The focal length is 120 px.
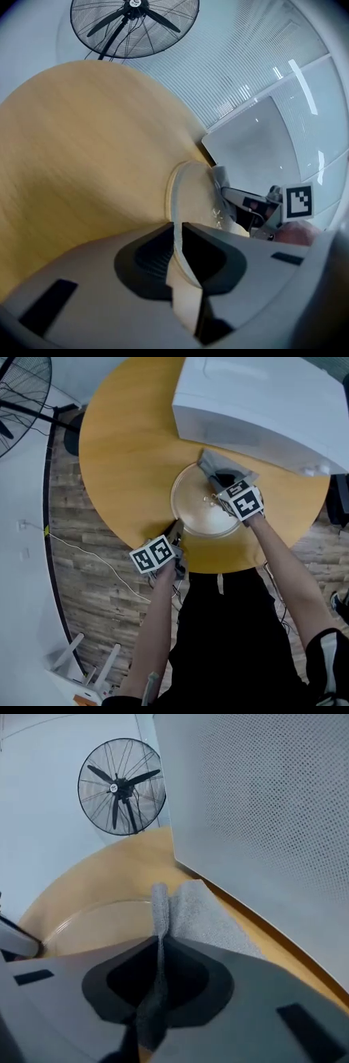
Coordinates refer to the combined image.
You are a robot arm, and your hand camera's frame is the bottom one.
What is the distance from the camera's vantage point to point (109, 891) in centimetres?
20.9

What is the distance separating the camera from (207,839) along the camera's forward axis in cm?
13.5

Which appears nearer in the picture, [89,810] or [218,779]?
[218,779]

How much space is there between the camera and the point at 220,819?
105 millimetres

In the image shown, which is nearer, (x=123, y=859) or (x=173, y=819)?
(x=173, y=819)

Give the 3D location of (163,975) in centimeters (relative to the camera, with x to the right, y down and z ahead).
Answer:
(-0.9, 8.1, 10.1)

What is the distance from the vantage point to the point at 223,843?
119mm

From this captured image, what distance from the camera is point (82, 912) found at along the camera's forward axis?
0.171 meters

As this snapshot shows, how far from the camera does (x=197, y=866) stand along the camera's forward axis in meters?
0.177

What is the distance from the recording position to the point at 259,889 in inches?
4.18

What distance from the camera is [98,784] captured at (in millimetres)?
626

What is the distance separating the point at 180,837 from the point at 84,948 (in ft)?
0.693

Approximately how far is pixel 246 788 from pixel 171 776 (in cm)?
10.4

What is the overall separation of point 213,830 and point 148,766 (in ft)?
3.092

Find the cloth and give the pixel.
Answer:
(202,913)

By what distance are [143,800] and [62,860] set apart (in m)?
0.987

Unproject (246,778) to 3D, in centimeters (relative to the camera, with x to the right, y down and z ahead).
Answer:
(5.7, -8.0, 6.3)
